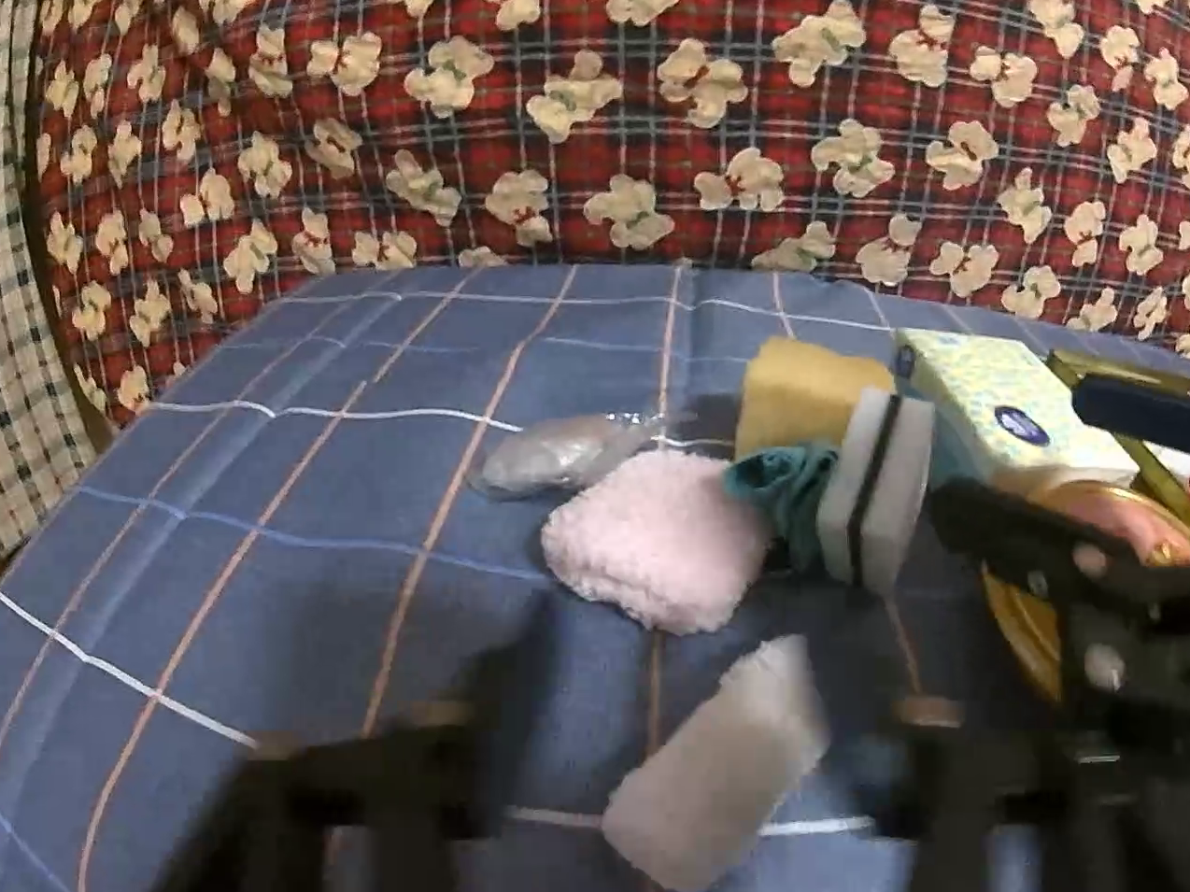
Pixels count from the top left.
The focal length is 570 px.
Depth reading at the yellow sponge?
Answer: 8.9 in
Check whether the width of the pink fluffy cloth located at (657,542) is under 4 in.
Answer: yes
What's the camera's distance to the blue checked cloth located at (283,550)?
Answer: 7.6 in
